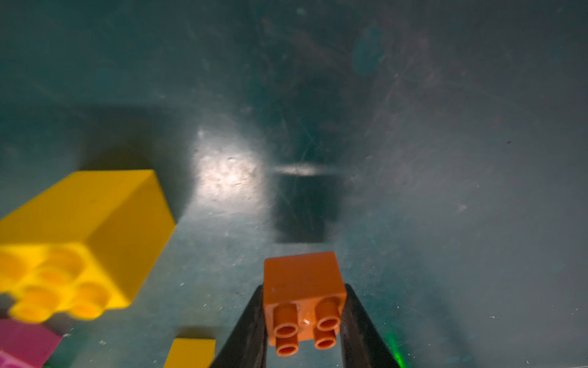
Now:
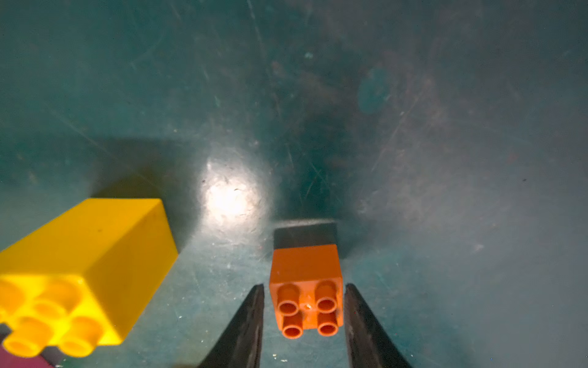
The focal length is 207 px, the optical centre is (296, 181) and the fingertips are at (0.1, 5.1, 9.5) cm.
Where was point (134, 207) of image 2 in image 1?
[127, 178]
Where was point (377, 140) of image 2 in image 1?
[371, 104]
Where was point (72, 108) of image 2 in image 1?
[46, 72]
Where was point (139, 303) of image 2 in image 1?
[144, 269]
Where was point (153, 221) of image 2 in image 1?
[148, 192]
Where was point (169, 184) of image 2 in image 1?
[160, 155]
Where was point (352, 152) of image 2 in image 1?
[347, 117]
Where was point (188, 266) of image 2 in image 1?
[186, 236]
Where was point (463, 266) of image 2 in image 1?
[447, 226]
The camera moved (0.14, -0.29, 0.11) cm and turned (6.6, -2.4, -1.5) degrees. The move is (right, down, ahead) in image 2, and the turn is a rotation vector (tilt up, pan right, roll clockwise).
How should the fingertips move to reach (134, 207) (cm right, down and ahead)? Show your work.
Same point in image 1: (127, 178)
Lens distortion: small, but non-square pixels can throw off triangulation
Depth ≈ 8.6 cm
Right of the camera = (x - centre x) * depth / focal length = (134 - 296) * 8.6 / 207 = -6.7 cm
Down from the camera = (y - centre y) * depth / focal length = (207 - 181) * 8.6 / 207 = 1.1 cm
Offset = (right, down, depth) - fingertips = (-6.7, 1.1, 8.6) - (0.1, 5.1, 9.5) = (-6.8, -4.0, -0.9) cm
Would the fingertips close on that exact spot? no
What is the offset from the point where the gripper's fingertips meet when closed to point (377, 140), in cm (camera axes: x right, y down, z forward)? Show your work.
Same point in image 1: (371, 104)
Lens distortion: small
Without the rotation = (371, 104) rotated by (-6.6, 2.4, 1.5) degrees = (380, 131)
Shift in y = 131 - 140 = -9 px, too small to triangulate
Depth ≈ 8.3 cm
Right of the camera ≈ 3.3 cm
Down from the camera ≈ -1.5 cm
Offset = (right, down, depth) - fingertips = (3.3, -1.5, 8.3) - (0.1, 5.1, 9.5) = (3.2, -6.6, -1.2) cm
Would the fingertips close on that exact spot? no
